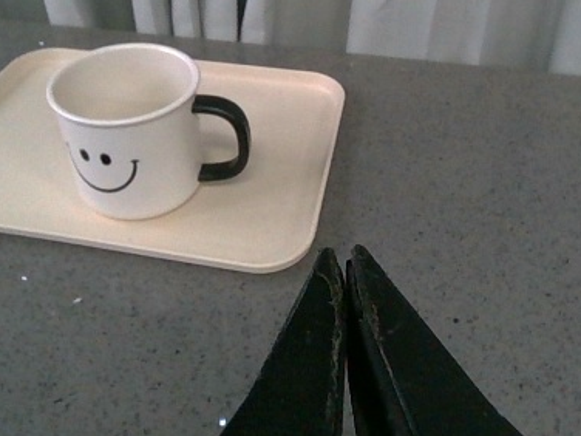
How wide does the hand have to open to take the mug?
A: 4.0 inches B: 7.1 inches
=> A
Tell me the distance between the camera and the mug.
A: 16.9 inches B: 37.2 inches
=> A
